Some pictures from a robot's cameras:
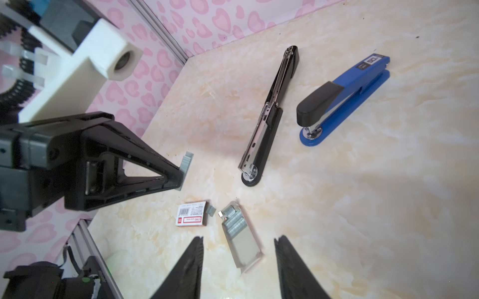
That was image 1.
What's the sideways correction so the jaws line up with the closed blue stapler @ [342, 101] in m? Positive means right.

0.147

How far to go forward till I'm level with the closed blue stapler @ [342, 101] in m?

0.173

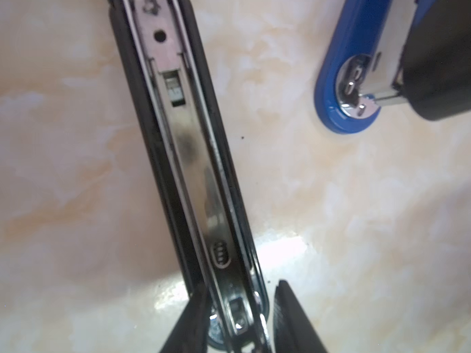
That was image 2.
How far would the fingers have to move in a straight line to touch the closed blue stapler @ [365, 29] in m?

0.126

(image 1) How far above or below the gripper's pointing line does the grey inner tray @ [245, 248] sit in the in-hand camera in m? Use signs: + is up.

-0.146

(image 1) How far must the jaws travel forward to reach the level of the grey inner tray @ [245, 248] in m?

0.098

